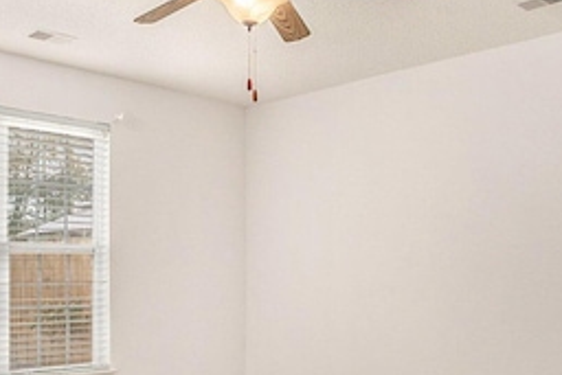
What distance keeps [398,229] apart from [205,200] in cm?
168

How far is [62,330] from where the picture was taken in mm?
5050

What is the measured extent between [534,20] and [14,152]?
3409 millimetres

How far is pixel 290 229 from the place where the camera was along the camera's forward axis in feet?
20.0

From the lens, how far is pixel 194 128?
20.0 feet

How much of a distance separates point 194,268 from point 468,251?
7.32ft

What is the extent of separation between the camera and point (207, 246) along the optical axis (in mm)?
6082

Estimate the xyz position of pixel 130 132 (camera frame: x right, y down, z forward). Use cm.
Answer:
(-116, -40, 560)

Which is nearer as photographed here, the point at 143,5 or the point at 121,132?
the point at 143,5

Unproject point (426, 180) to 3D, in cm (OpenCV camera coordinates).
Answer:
(103, -3, 527)

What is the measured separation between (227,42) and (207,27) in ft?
1.03

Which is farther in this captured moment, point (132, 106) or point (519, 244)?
point (132, 106)

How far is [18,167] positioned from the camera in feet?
16.2

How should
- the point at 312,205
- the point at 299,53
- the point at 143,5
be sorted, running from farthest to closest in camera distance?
1. the point at 312,205
2. the point at 299,53
3. the point at 143,5

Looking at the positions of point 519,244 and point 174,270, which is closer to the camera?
point 519,244

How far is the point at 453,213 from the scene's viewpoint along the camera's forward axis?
5.10 meters

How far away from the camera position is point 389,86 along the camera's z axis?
5.56 meters

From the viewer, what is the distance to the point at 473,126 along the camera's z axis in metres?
5.07

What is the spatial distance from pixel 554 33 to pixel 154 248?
3175mm

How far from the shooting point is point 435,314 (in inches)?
201

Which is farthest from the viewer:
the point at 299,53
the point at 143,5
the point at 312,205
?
the point at 312,205

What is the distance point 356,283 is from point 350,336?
417 mm

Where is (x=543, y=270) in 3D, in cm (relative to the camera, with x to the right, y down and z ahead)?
(165, 54, 463)
